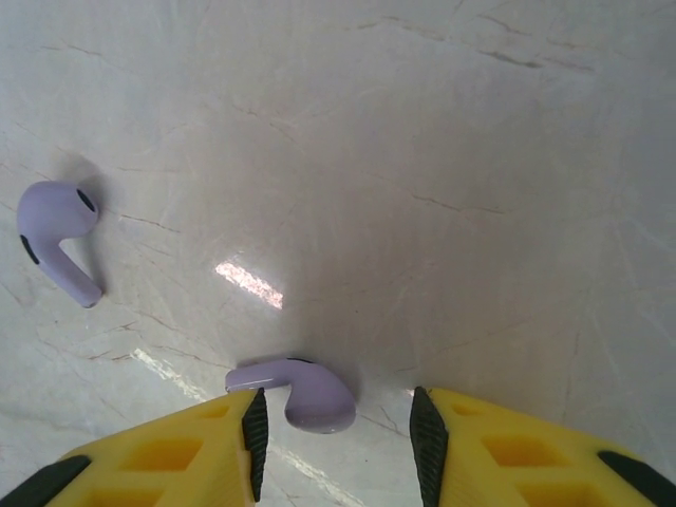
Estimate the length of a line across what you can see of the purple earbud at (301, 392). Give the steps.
Physical size ≈ 2.7 cm
Endpoints: (250, 365), (353, 420)
Size in pixels = √((353 - 250)² + (420 - 365)²) = 117 px
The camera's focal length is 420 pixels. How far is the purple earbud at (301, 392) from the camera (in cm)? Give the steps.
Distance from the camera = focal length × physical size / size in pixels = 420 × 2.7 / 117 = 9.7 cm
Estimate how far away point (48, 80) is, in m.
0.10
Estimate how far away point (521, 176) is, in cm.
7.4
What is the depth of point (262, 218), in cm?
9.2
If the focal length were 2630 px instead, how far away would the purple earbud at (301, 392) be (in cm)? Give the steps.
Distance from the camera = focal length × physical size / size in pixels = 2630 × 2.7 / 117 = 60.7 cm
